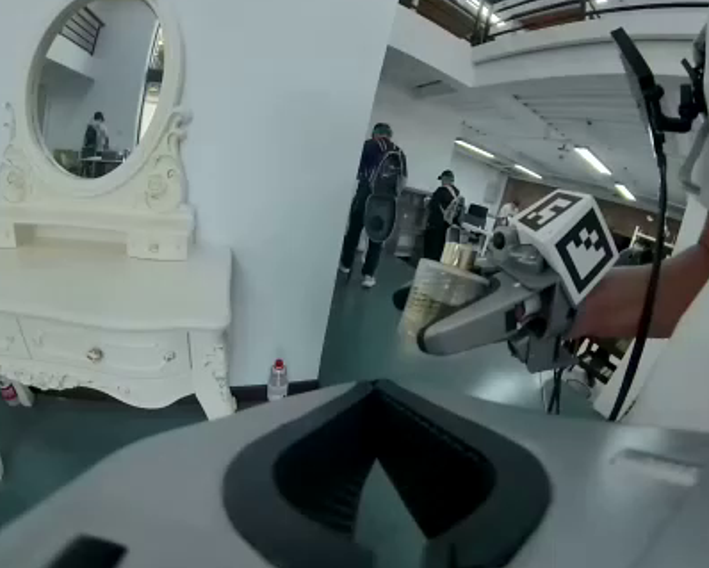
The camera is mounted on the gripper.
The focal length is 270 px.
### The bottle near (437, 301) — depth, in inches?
approx. 8 in

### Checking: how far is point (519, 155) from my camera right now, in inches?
approx. 128 in

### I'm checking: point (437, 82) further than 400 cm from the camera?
no

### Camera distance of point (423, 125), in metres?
approx. 2.51 m

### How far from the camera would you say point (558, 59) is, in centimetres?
approx. 137 cm

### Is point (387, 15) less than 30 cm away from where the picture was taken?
no

